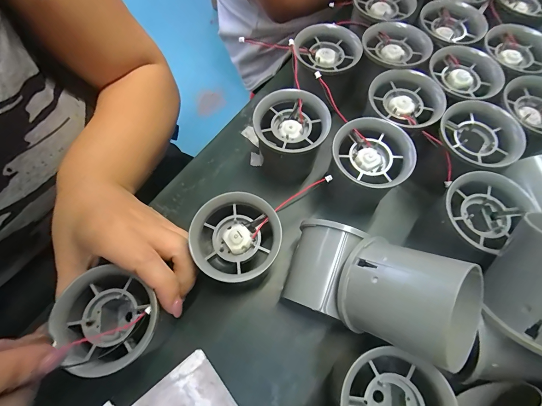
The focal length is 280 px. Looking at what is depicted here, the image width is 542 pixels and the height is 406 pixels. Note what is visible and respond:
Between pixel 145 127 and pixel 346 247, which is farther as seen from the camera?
pixel 145 127

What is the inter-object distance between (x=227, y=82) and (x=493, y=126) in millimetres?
1339

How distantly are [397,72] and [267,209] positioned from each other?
0.155 metres

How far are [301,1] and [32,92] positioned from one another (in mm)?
262

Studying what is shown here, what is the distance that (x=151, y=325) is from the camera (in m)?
0.158

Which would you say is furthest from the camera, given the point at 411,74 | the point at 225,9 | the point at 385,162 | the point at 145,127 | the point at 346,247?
the point at 225,9

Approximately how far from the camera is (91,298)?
16.5 centimetres

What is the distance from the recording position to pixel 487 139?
212mm

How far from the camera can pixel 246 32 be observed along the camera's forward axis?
1.583ft

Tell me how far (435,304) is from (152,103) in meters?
0.262

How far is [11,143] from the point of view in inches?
7.23

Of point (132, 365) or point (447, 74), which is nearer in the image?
point (132, 365)

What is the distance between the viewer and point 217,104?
143.2 cm

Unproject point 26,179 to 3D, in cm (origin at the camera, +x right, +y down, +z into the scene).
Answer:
(-17.3, -1.6, 20.0)

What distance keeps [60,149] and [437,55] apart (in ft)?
1.015

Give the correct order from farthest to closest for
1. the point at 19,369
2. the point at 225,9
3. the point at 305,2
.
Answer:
the point at 225,9, the point at 305,2, the point at 19,369

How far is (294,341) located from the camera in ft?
0.671

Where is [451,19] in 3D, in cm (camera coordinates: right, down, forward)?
(16.4, -16.7, 25.7)

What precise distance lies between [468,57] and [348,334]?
246 millimetres

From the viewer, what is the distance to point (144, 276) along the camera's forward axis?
15.7 cm

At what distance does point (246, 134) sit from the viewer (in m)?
0.265

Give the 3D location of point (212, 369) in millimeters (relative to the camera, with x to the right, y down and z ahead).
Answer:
(-39, 111, 189)

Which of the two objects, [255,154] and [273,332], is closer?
[273,332]
